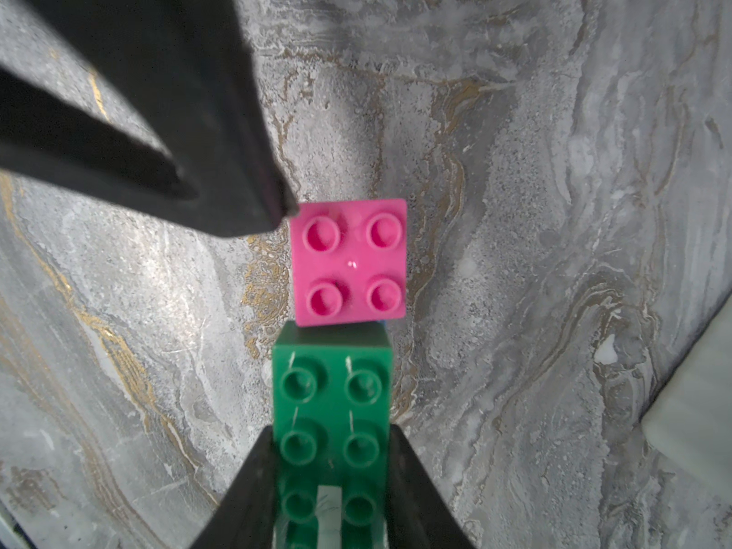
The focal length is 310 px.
Going by depth from the camera, is the spot at pixel (288, 436) the nearer one relative to the spot at pixel (232, 251)? Yes or no?
Yes

is the camera less than 40 cm away from the spot at pixel (609, 292)
Yes or no?
Yes

Tell me which of the spot at pixel (429, 433) and the spot at pixel (397, 185) sits nearer to the lens.
Closer: the spot at pixel (397, 185)

Camera-to-spot at pixel (586, 163) range? I need it in centimetres.
Maybe 21.0 cm.

Need depth of the spot at pixel (589, 313) from the camera. I need it in centimetres.
Approximately 23.8 cm.

